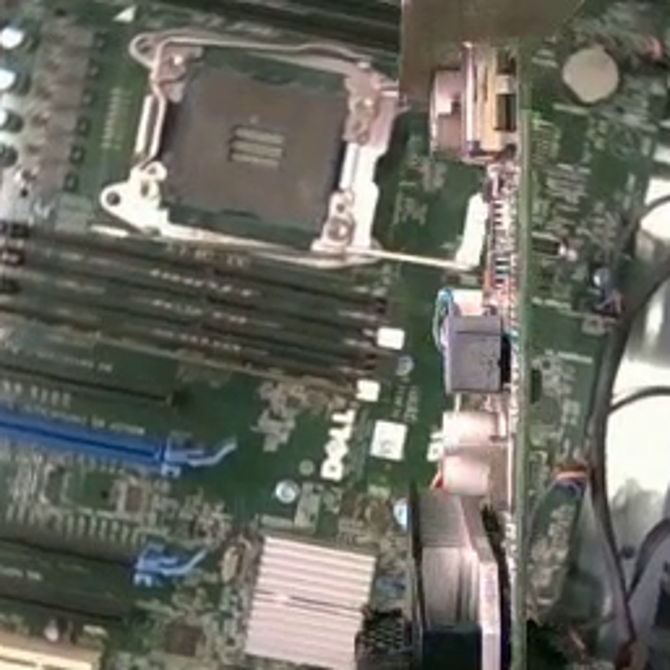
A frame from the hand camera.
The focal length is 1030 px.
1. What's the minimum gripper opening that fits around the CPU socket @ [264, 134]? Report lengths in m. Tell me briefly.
Something like 0.087 m.
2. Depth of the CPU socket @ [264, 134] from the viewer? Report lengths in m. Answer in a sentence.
I'd say 0.372 m.
